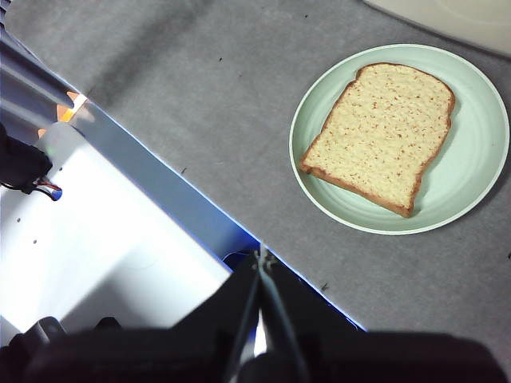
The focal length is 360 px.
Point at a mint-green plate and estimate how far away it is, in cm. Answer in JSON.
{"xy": [465, 169], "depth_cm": 33.9}
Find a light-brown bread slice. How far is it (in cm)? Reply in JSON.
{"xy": [386, 128], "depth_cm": 35.6}
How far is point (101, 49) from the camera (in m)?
0.559
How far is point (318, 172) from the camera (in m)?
0.364
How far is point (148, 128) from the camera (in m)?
0.482
